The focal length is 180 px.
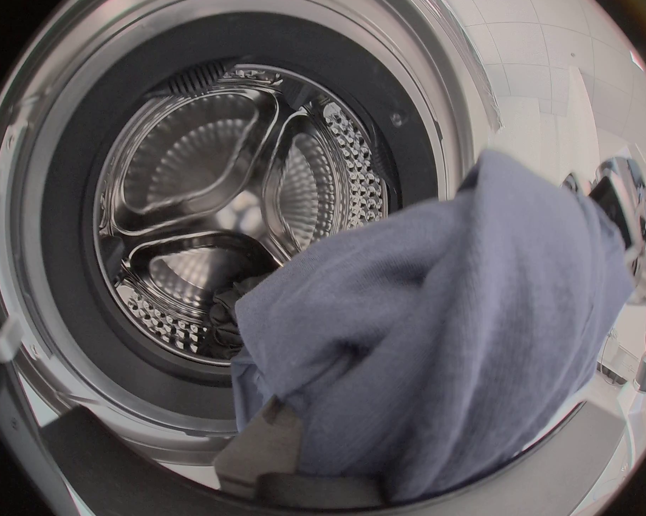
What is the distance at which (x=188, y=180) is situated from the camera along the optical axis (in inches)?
10.17

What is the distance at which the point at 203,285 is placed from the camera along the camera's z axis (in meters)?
0.350

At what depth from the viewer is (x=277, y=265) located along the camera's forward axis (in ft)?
1.314

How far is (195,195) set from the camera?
271 mm

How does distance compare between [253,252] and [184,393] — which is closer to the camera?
[184,393]

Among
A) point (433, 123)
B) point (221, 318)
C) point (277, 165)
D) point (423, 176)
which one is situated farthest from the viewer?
point (277, 165)

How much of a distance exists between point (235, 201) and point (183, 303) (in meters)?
0.246

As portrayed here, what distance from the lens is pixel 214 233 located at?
1.032 feet

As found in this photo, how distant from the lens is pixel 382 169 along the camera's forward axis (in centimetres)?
18.2

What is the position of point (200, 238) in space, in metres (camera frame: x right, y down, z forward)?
(-0.230, -0.037, 0.306)

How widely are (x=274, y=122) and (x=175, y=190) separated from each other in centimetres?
22.1

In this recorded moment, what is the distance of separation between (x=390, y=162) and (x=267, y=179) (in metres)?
0.236

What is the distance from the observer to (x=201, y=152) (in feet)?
0.841

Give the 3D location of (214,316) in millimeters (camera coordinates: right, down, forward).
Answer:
(-181, 97, 272)

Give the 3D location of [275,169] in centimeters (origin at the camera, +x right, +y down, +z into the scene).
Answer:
(-9.1, -17.0, 32.9)

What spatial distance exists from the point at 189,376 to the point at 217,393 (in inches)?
1.22

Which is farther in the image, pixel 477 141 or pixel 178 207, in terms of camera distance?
pixel 178 207

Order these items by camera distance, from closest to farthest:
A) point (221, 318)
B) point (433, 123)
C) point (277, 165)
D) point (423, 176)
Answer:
point (433, 123)
point (423, 176)
point (221, 318)
point (277, 165)

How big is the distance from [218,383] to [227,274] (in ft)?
0.813

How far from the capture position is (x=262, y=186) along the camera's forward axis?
32.1 cm

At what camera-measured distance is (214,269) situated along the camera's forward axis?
1.135ft

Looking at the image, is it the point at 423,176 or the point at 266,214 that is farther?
the point at 266,214

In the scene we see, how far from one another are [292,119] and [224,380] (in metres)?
0.441
